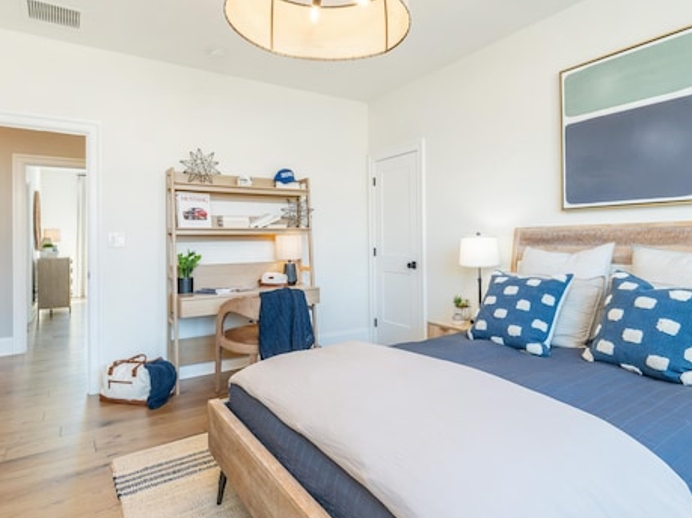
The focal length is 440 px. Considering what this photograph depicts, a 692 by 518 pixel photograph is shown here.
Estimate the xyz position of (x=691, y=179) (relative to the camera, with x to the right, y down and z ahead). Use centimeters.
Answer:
(175, -40, 217)

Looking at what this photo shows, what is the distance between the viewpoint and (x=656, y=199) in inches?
90.6

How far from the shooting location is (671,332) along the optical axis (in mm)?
1693

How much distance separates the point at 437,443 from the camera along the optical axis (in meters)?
1.08

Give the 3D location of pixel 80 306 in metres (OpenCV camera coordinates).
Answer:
(-4.61, 0.81, 7.91)

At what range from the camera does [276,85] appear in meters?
4.12

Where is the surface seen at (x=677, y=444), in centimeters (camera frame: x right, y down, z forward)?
(94, 52, 125)

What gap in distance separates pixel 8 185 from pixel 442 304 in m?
4.50

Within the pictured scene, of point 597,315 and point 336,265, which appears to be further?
point 336,265

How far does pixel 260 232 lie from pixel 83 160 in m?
2.45

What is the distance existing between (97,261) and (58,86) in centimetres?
131

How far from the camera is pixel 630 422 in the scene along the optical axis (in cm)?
133

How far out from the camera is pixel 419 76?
386 cm

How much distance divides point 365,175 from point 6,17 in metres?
3.09

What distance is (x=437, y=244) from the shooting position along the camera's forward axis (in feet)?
12.5

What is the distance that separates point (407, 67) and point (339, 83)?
2.34 ft

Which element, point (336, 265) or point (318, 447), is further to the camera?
point (336, 265)

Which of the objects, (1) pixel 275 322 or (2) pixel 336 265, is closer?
(1) pixel 275 322

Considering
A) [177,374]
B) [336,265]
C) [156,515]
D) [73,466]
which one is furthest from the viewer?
[336,265]

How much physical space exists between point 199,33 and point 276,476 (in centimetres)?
294

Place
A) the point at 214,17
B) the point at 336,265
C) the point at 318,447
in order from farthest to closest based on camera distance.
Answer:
the point at 336,265 > the point at 214,17 > the point at 318,447

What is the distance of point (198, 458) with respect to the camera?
2.43 meters

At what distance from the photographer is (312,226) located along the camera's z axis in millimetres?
4377
